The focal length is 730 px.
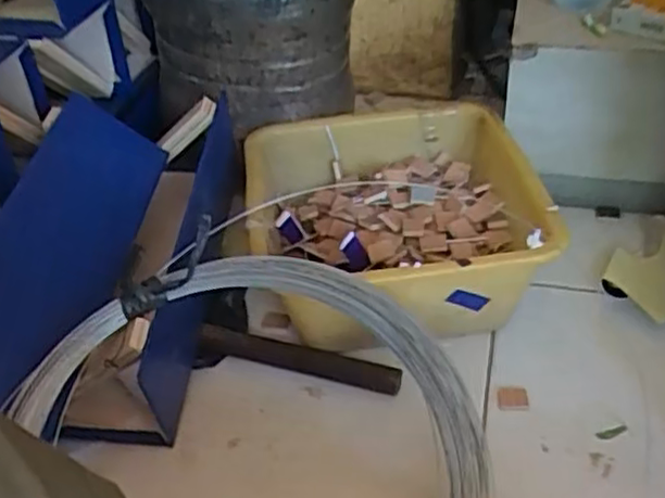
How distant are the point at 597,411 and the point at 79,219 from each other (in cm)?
48.4

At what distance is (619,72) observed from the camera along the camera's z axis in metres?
0.772

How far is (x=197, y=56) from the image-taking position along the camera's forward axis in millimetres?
762

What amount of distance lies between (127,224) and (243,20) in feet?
0.742

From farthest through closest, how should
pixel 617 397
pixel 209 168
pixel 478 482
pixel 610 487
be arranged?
pixel 209 168 → pixel 617 397 → pixel 610 487 → pixel 478 482

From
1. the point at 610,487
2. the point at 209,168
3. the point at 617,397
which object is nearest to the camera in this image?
the point at 610,487

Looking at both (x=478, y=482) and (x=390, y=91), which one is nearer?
(x=478, y=482)

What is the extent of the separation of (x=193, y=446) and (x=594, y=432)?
33.8 centimetres

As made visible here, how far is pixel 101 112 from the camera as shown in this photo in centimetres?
72.9

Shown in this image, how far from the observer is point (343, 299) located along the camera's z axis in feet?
1.872

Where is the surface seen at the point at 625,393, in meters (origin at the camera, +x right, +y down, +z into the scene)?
(0.255, 0.126, 0.637)

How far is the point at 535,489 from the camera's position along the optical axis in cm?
57.0

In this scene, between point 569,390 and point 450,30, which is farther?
point 450,30

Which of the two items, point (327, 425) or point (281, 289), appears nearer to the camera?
point (281, 289)

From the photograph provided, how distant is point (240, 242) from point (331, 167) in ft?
0.632

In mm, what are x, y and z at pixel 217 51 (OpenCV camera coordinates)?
(-117, -201, 740)

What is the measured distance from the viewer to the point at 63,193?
67.2 cm

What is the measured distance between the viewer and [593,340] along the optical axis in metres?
0.690

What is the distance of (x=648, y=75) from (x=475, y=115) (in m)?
0.187

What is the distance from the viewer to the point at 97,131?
0.698m

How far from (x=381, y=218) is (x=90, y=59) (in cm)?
39.6

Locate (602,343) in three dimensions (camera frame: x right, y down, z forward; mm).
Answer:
(253, 89, 685)

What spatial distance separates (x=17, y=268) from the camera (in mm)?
659
